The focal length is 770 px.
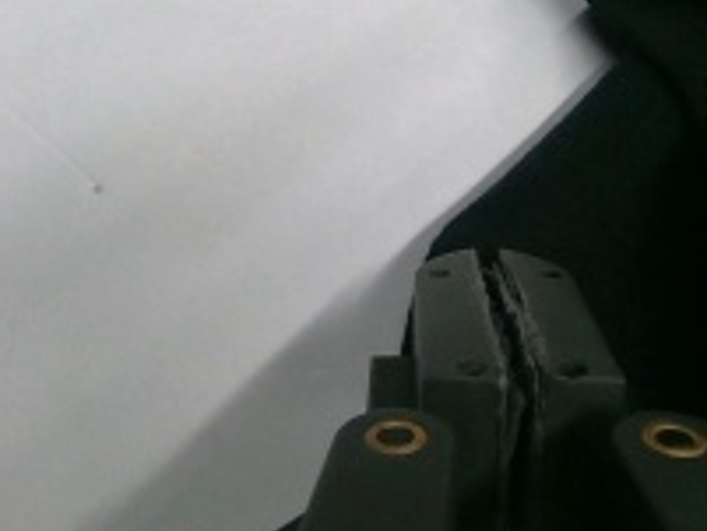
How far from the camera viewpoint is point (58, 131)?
0.418 ft

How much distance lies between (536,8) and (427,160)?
48 mm

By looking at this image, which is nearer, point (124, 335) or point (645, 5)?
point (124, 335)

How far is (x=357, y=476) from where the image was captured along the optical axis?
65mm

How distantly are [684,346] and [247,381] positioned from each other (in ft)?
0.201

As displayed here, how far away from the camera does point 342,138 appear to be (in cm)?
13.5

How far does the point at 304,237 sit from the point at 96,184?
0.033 metres

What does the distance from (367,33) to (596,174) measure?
5.8cm

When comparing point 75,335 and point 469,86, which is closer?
point 75,335

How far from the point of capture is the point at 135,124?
5.12 inches

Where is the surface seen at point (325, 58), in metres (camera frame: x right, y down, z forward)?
(-0.005, -0.039, 0.143)

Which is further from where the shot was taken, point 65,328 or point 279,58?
point 279,58

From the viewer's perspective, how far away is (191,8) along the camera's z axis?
0.143 metres

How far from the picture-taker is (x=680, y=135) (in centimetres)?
11.6

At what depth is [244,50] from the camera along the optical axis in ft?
0.461

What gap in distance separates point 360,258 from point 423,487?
65mm

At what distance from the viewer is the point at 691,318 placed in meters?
0.100

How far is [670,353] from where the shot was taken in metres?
0.098

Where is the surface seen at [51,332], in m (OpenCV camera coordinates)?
(-0.043, 0.010, 0.112)

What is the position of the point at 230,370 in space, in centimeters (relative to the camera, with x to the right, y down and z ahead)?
(-1.8, 1.5, 11.3)

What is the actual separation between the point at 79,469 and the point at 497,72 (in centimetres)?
10.1
